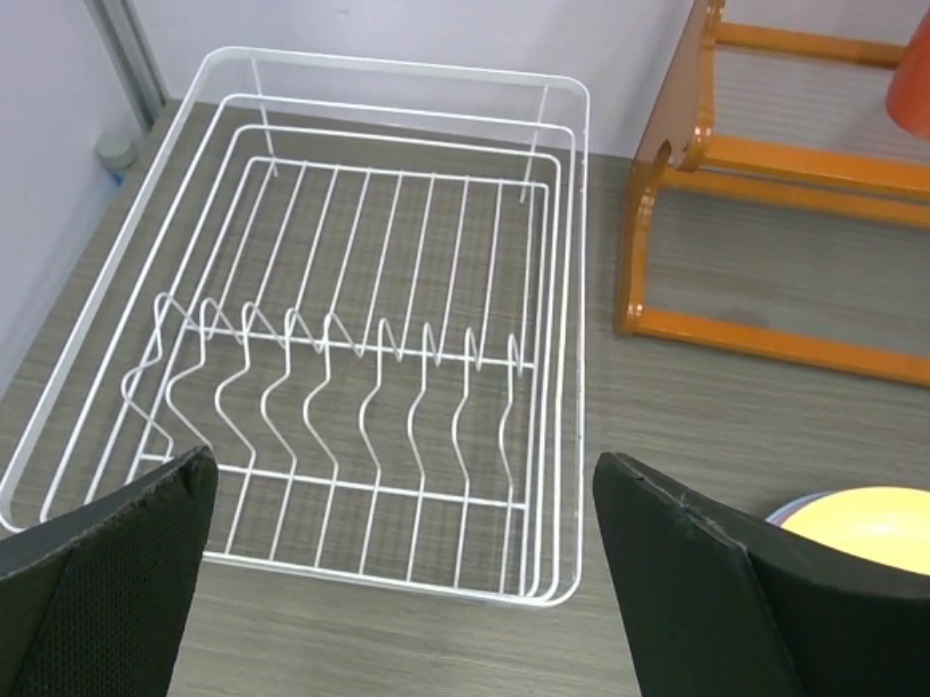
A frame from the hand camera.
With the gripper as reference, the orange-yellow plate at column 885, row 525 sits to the right.
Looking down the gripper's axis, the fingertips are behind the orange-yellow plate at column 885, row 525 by 11.2 centimeters.
